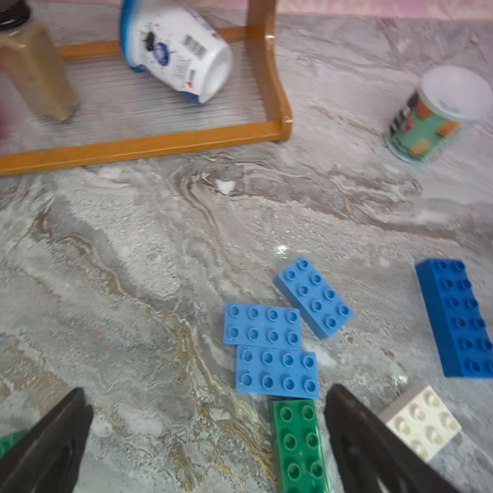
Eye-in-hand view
**Tell me the gap between the fingertips and the green brick located at (298, 438). Give it in centimeters. Answer in JSON.**
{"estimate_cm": 14.6}

**how far do I still have to push forward to be even with the blue lego strip located at (273, 372)
Give it in centimeters. Answer in JSON.**
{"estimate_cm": 8.7}

**What forward distance along the tool axis separates the fingertips from the blue brick located at (464, 346)? Give it in centimeters. Answer in JSON.**
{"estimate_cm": 10.2}

